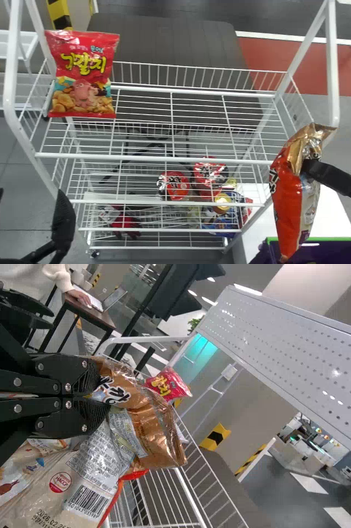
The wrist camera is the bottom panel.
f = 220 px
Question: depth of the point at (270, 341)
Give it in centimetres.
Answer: 55.2 cm.

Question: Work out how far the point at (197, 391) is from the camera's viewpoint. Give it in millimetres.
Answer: 2144 mm.

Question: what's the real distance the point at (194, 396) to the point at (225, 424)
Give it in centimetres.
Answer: 48.3 cm.

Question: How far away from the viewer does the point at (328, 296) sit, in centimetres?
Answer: 150.2 cm.

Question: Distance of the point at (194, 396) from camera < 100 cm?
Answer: No.

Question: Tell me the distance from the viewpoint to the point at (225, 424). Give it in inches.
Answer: 70.1 in.

